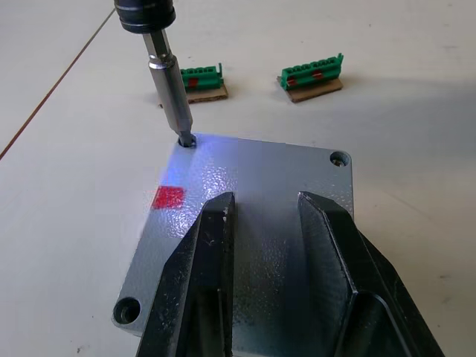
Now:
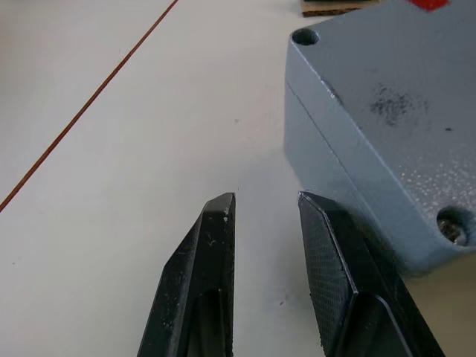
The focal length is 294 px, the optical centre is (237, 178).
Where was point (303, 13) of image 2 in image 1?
[160, 105]
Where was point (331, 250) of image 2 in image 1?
on the gripper
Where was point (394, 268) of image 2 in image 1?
on the gripper
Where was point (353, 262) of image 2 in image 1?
on the gripper
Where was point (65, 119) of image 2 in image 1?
out of view
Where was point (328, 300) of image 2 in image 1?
on the gripper
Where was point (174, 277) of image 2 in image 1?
on the gripper
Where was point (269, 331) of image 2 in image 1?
out of view
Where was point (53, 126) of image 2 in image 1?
out of view
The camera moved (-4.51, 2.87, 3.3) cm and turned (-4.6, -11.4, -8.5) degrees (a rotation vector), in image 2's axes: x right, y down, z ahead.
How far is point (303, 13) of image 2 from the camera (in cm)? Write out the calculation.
Same point in image 1: (160, 105)
Lens distortion: small
Corrected for the turn = (160, 105) rotated by (4.6, 11.4, 8.5) degrees = (232, 75)
Disparity in x = 232 - 303 = -71 px
Pixels from centre = 232 - 237 = -5 px
Depth = (focal length * move right - pixels from centre * move ahead) / disparity = (294 * (-4.51) - (-5) * 3.3) / (-71) = (-1325.94 - (-16.5)) / (-71) = -1309.44 / (-71) = 18.4 cm
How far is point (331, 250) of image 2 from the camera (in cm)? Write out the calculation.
Same point in image 1: it moves with the camera, so can't triangulate
Estimated depth: about 6.8 cm
